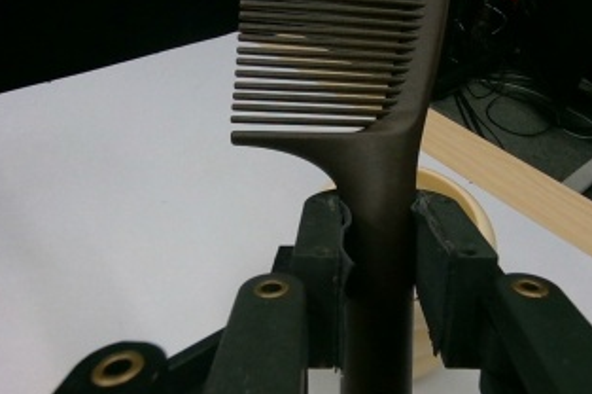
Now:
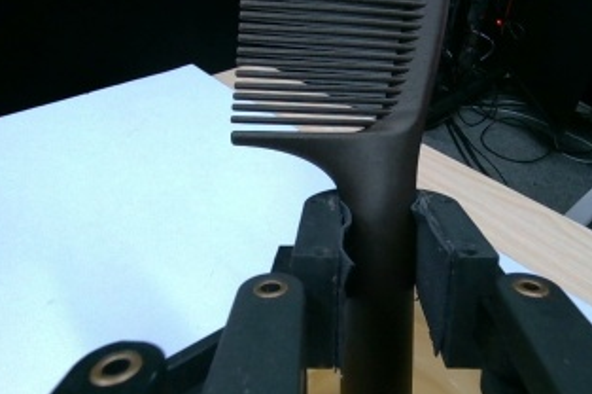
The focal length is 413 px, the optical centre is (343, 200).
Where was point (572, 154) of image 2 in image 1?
[572, 130]
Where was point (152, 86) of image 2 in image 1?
[208, 49]
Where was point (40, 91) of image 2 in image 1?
[99, 49]
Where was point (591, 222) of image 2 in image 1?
[581, 194]
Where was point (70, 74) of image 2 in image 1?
[124, 35]
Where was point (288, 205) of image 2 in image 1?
hidden
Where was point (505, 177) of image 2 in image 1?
[506, 148]
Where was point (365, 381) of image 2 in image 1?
on the gripper
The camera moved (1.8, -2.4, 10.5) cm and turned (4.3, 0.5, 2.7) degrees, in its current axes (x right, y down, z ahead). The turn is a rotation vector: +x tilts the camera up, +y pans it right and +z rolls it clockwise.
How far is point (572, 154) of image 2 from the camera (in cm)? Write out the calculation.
Same point in image 1: (572, 130)
Lens distortion: small
Without the rotation = (572, 130) rotated by (-4.3, -0.5, -2.7) degrees = (562, 151)
Parallax in x = 562 − 572 = -10 px
Pixels from centre = 562 − 343 = 219 px
Depth = (focal length × move right − pixels from centre × move ahead) / parallax = (413 × 1.8 − 219 × 10.5) / (-10) = (743.4 − 2299.5) / (-10) = -1556.1 / (-10) = 155.6 cm
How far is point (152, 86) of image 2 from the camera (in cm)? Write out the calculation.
Same point in image 1: (208, 49)
Lens distortion: small
Without the rotation = (208, 49) rotated by (-4.3, -0.5, -2.7) degrees = (201, 89)
Parallax in x = 201 − 152 = 49 px
Pixels from centre = 201 − 343 = -142 px
Depth = (focal length × move right − pixels from centre × move ahead) / parallax = (413 × 1.8 − (-142) × 10.5) / 49 = (743.4 − (-1491)) / 49 = 2234.4 / 49 = 45.6 cm
